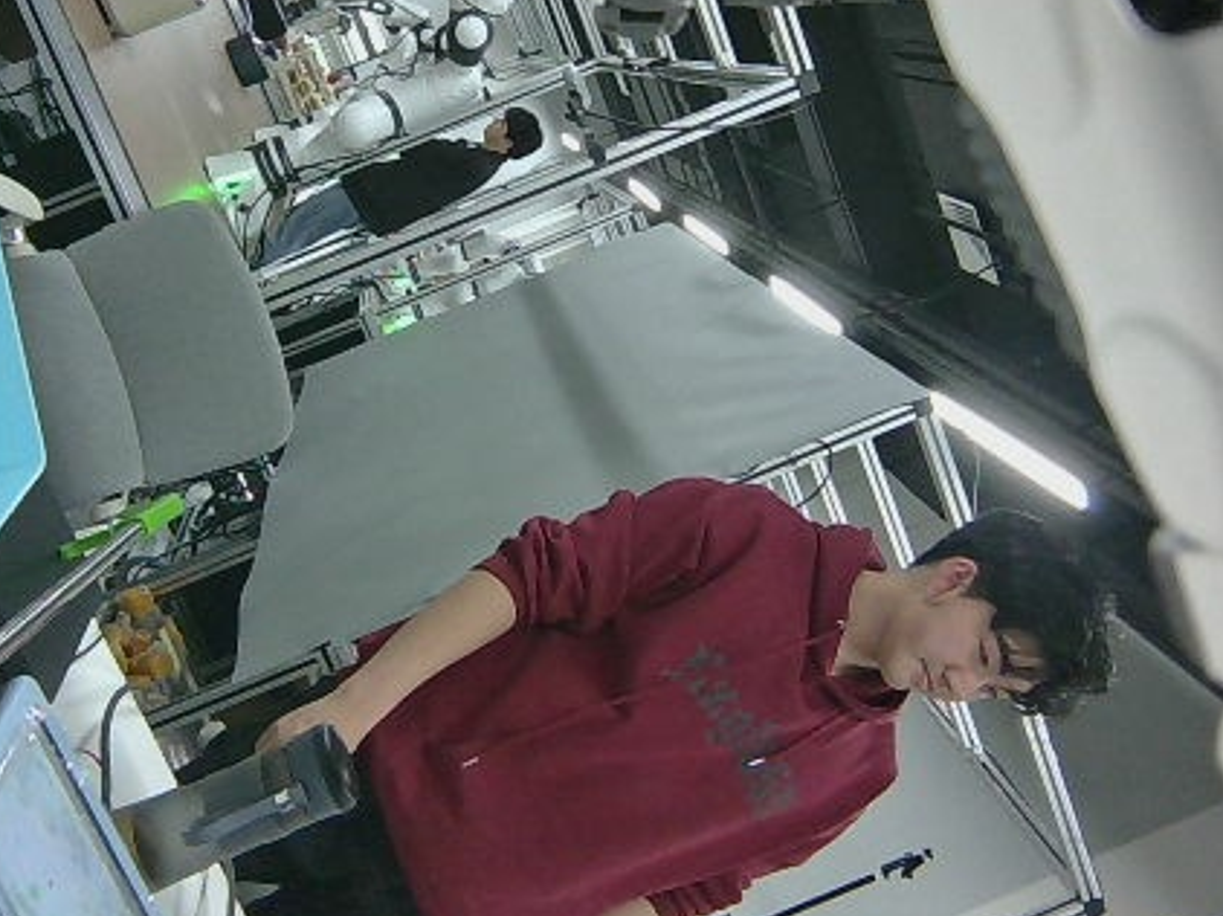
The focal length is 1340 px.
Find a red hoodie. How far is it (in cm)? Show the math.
Pixel: (656, 743)
Opposite edges: (375, 794), (833, 656)
Apparent span = √((833 - 375)² + (794 - 656)²) = 478 px
Physical span ≈ 57.6 cm
Depth = focal length · physical span / apparent span = 1340 · 57.6 / 478 = 161.5 cm
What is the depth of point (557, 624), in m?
1.665
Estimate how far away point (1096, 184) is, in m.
0.113
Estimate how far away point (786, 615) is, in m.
1.647
